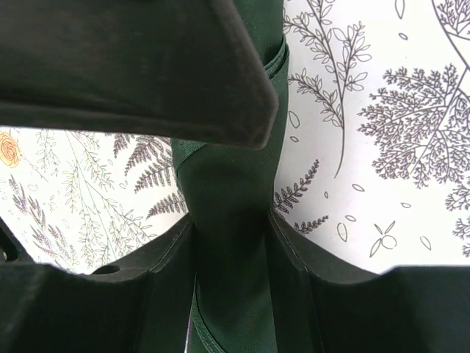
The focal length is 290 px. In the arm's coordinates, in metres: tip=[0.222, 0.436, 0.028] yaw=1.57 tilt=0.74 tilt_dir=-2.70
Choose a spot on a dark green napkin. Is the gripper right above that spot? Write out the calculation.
Dark green napkin: pixel (225, 183)
Spot straight below the gripper: (232, 216)
Error right in the image ≈ 0.005 m (measured in the arm's xy plane; from this camera angle, the point appears left of the landing spot)
Error up in the image ≈ 0.023 m
Image right, in the arm's axes = (cos(yaw), sin(yaw)) = (cos(1.57), sin(1.57)) = (0.001, 1.000)
Image up, in the arm's axes = (-sin(yaw), cos(yaw)) = (-1.000, 0.001)
Move = error right · image right + error up · image up = 0.005 · (0.001, 1.000) + 0.023 · (-1.000, 0.001) = (-0.023, 0.005) m
Target = tip + move = (0.222, 0.436) + (-0.023, 0.005) = (0.199, 0.441) m
Length of the move = √((-0.023)² + 0.005²) = 0.024 m
Lined up (within 0.02 m)? 0.024 ≥ 0.02, so no
